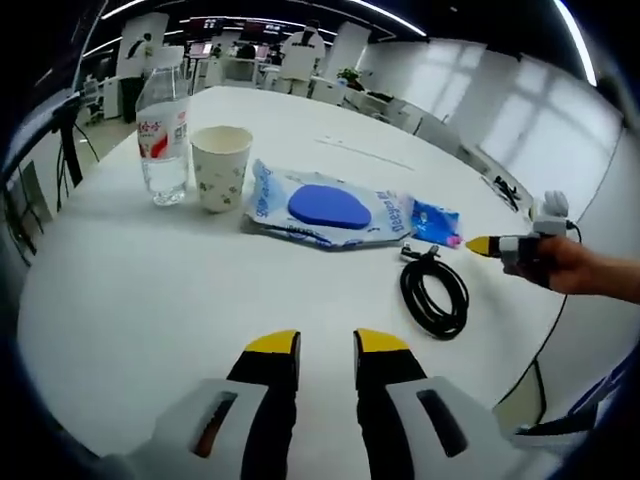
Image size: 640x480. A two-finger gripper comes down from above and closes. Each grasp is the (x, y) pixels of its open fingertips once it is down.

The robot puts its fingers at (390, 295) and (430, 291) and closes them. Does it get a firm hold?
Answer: Yes

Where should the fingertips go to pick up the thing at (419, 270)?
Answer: [[391, 286], [427, 288]]

